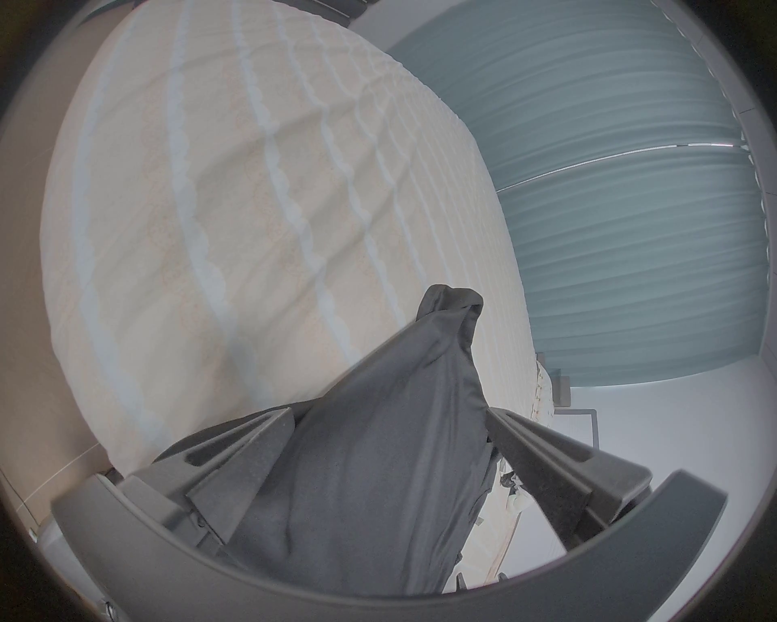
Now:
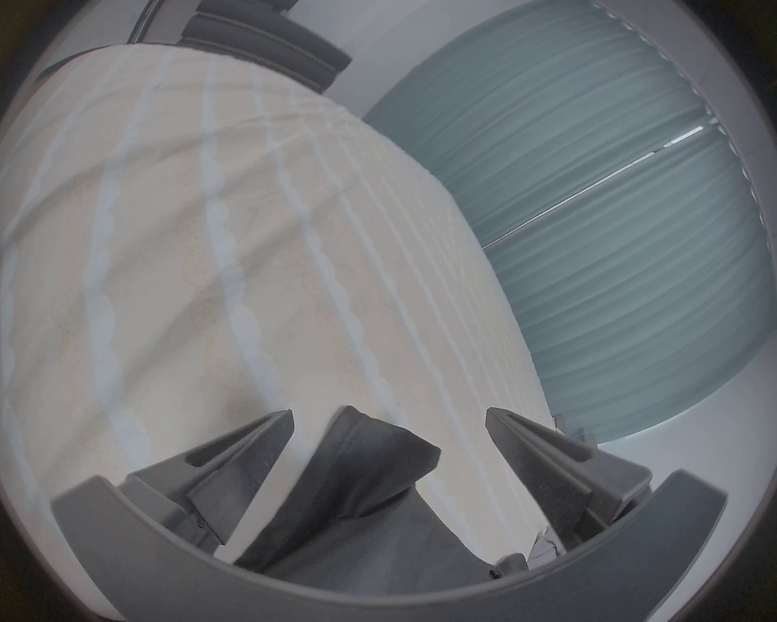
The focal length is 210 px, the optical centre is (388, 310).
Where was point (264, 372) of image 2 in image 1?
[408, 231]
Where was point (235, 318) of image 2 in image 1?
[397, 207]
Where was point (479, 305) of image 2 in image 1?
[487, 235]
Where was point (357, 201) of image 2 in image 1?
[423, 152]
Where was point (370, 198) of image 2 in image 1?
[428, 149]
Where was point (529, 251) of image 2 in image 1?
[537, 202]
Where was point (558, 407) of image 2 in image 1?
[541, 345]
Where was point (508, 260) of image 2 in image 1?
[517, 207]
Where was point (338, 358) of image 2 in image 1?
[428, 234]
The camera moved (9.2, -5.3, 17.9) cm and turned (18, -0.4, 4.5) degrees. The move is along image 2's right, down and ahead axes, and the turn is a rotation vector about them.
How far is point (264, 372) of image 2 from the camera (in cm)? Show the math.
Same point in image 1: (408, 231)
Lens distortion: too large to triangulate
Depth by eye ≈ 10.4 cm
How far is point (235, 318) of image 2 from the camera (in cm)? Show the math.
Same point in image 1: (397, 207)
Lens distortion: too large to triangulate
Depth by eye ≈ 10.2 cm
